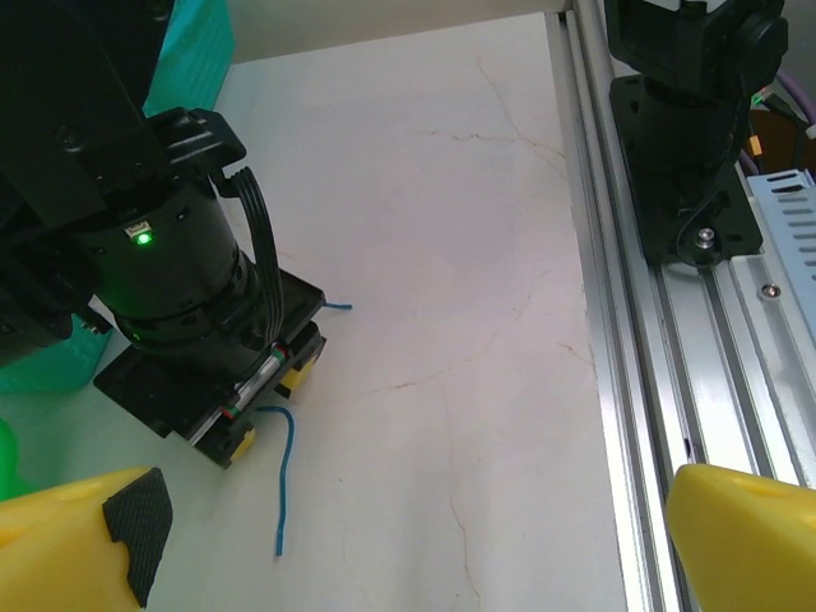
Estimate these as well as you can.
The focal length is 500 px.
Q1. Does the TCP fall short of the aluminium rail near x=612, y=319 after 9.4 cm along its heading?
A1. yes

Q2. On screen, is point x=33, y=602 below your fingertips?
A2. yes

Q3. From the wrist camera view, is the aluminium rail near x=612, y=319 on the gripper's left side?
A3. no

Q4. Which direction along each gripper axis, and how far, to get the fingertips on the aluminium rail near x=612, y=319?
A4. 12.8 cm right; 7.5 cm down; 21.7 cm forward

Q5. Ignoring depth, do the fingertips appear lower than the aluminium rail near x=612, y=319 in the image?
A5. yes

